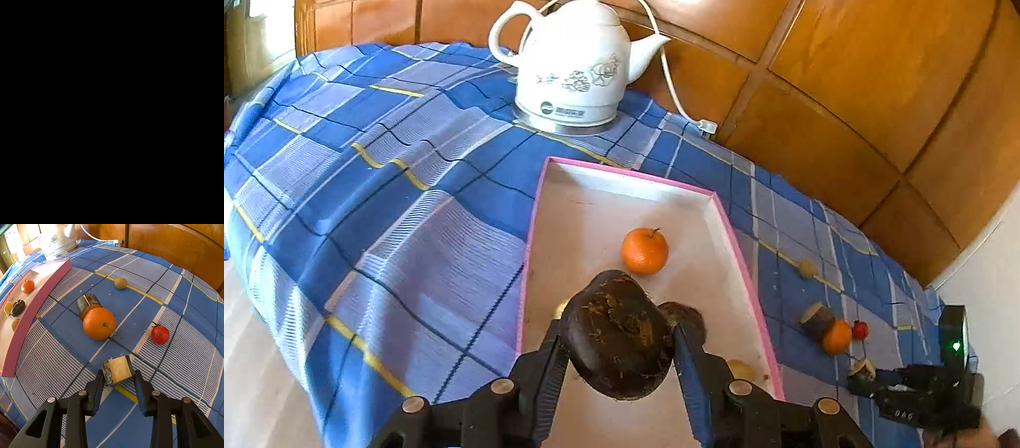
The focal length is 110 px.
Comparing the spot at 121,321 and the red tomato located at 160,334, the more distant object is the spot at 121,321.
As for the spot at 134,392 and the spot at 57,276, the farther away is the spot at 57,276.
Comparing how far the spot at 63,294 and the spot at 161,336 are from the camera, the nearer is the spot at 161,336.
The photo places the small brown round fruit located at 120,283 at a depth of 7.0 in.
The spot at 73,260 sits 10.0 in from the camera.
